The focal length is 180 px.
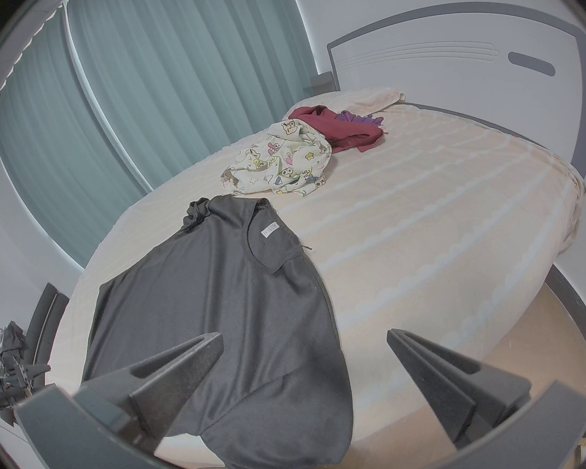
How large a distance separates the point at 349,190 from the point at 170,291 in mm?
389

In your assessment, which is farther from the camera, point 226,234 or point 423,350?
point 226,234

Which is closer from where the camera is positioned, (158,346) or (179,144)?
(158,346)

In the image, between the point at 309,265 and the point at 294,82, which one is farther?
the point at 294,82

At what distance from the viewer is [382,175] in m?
0.337

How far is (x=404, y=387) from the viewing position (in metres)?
0.112

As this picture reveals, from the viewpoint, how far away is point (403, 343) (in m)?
0.069

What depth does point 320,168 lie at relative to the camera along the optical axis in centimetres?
36.5

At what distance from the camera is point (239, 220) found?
1.169 feet

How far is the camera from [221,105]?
1239 mm

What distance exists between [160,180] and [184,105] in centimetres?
68.2

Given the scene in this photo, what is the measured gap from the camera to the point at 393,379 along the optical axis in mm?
120

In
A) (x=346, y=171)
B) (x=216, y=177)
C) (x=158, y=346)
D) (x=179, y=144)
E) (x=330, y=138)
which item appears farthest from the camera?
(x=179, y=144)

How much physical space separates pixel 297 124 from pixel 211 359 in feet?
1.631

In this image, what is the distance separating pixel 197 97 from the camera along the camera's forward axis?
113.1cm

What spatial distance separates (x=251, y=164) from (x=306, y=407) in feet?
1.681

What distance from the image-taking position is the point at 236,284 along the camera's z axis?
254 millimetres

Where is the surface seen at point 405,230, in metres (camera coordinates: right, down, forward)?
(0.158, -0.008, 0.227)

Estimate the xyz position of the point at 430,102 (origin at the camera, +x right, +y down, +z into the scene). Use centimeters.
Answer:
(60.6, -60.5, 57.7)

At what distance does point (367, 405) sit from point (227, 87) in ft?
5.874

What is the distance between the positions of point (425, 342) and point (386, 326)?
0.348 feet

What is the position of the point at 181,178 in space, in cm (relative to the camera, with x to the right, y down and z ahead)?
(-68.4, -34.8, 99.1)

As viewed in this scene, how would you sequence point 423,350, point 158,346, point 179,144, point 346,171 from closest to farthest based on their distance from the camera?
point 423,350 → point 158,346 → point 346,171 → point 179,144
